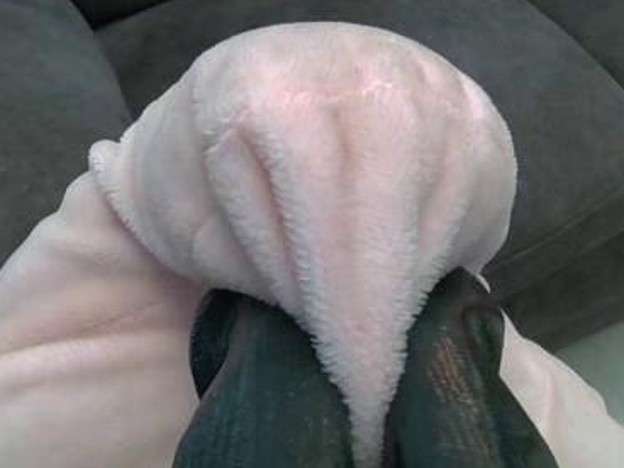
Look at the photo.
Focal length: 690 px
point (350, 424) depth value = 6.3 cm
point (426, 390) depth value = 6.1 cm
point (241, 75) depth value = 7.9 cm
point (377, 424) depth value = 6.3 cm
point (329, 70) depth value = 7.9 cm
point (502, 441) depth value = 5.9 cm
